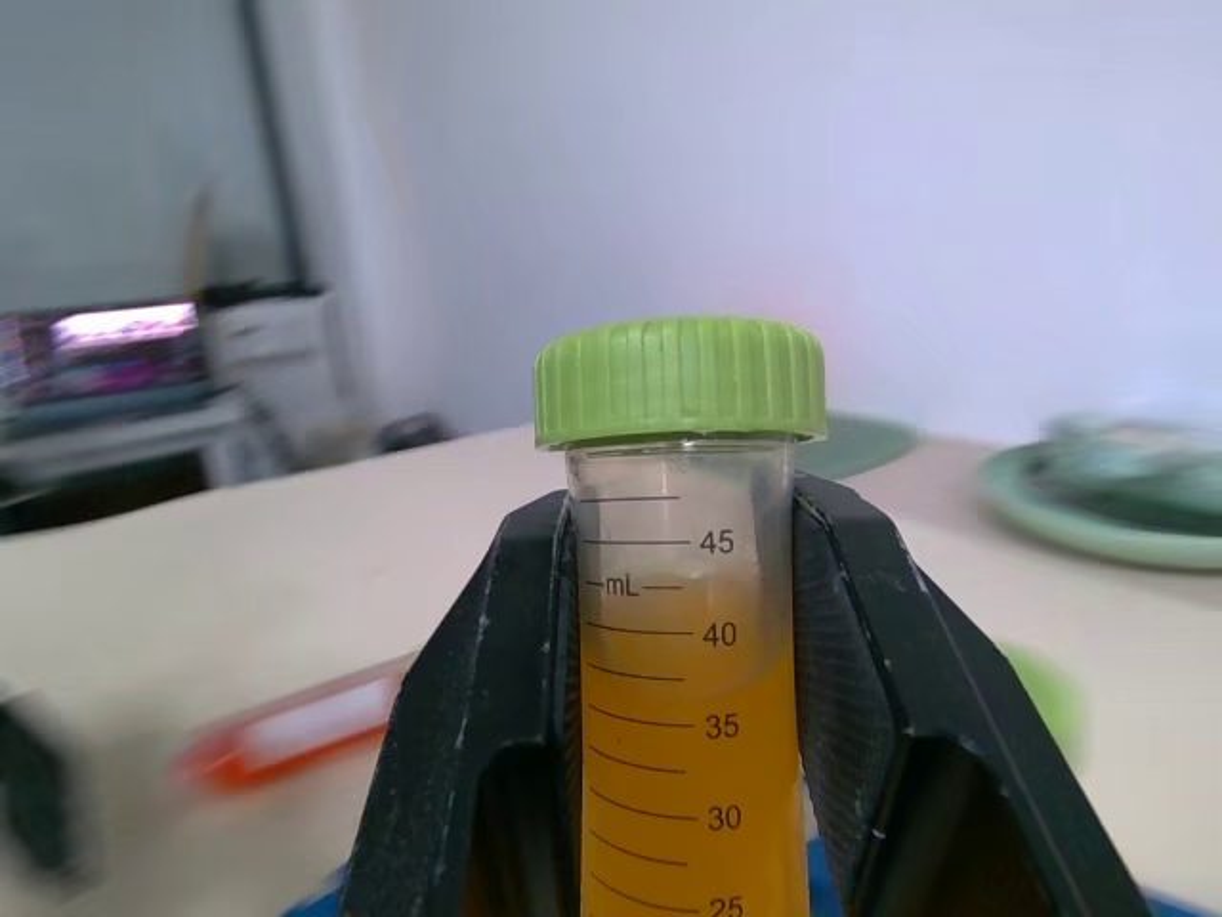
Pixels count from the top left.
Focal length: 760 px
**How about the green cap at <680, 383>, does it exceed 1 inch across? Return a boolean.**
false

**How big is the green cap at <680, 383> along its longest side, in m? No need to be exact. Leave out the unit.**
0.03

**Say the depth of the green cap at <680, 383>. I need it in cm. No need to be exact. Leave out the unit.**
8

